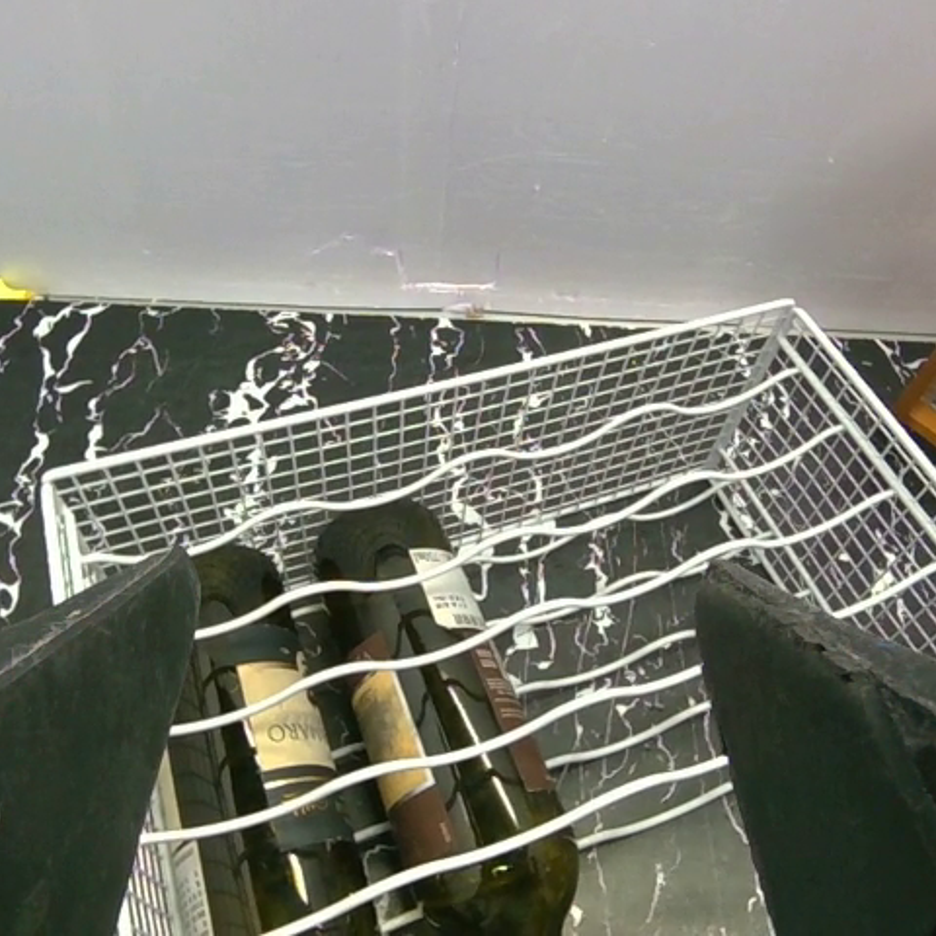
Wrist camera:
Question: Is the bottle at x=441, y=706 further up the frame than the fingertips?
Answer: No.

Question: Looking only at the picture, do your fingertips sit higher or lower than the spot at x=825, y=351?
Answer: Lower.

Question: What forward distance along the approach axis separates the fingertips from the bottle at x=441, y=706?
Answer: Approximately 7.4 cm.

